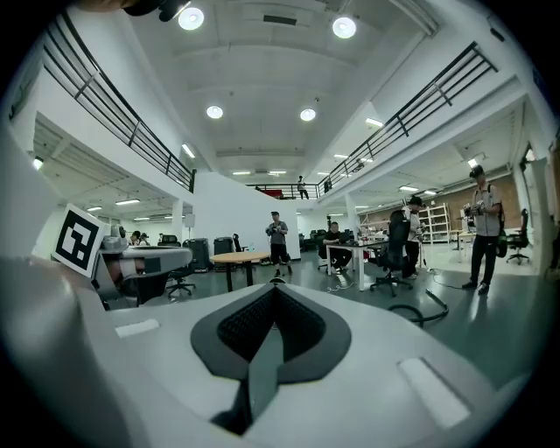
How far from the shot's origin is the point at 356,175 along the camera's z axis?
11.918ft

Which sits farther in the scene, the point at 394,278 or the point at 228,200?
the point at 228,200

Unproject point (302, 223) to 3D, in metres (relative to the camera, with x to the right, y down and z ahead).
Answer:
(1.304, 0.192, 6.926)

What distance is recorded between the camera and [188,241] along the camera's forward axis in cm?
365.3

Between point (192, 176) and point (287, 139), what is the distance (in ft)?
14.62

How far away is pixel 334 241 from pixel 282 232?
1203 millimetres

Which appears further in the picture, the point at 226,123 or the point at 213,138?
the point at 213,138

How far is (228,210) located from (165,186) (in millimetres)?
2078

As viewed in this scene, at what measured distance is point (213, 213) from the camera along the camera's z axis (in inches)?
168.61

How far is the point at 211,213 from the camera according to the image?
14.047 feet

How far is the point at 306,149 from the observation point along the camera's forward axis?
642.1cm

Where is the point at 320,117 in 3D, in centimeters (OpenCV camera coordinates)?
(173.1, -412.2, 440.9)

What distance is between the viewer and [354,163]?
12.690 ft

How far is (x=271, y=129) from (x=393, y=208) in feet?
19.36

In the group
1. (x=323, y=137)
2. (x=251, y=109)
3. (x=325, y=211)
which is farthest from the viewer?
(x=325, y=211)

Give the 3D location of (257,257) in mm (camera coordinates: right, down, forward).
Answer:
(-270, 510, 1735)

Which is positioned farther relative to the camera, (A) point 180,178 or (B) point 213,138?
(B) point 213,138

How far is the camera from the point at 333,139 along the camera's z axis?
4.65 metres

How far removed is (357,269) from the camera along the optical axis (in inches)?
111.54

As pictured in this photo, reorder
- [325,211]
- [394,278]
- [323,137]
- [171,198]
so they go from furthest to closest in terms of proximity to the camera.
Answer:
1. [325,211]
2. [323,137]
3. [171,198]
4. [394,278]

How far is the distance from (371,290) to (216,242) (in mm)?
3985

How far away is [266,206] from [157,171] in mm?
3435

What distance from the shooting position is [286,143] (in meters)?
5.98
